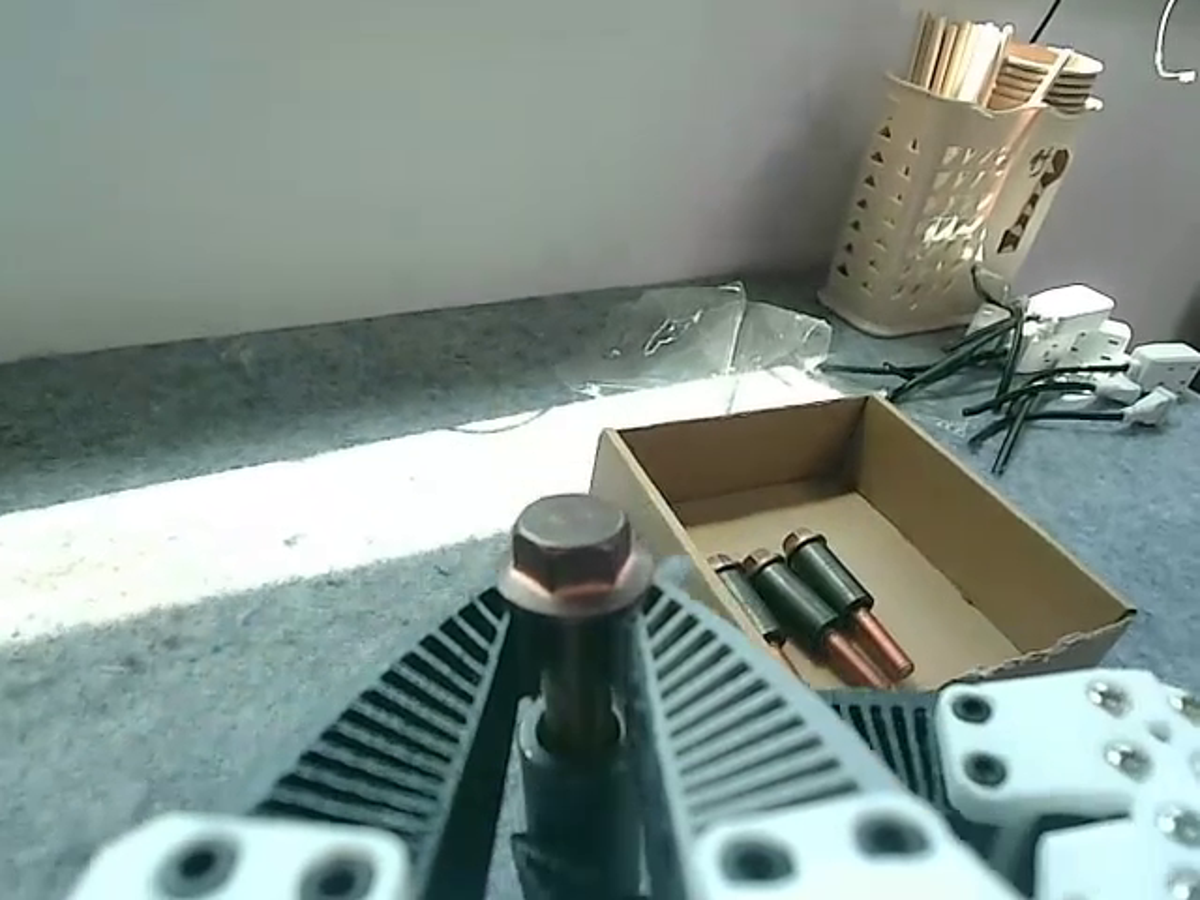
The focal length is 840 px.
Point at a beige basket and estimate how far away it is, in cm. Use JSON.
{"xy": [944, 154], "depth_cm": 52.4}
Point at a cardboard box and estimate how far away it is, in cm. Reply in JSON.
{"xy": [977, 589], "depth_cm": 37.1}
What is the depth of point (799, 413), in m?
0.403
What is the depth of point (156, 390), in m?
0.421
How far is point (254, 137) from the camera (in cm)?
42.1
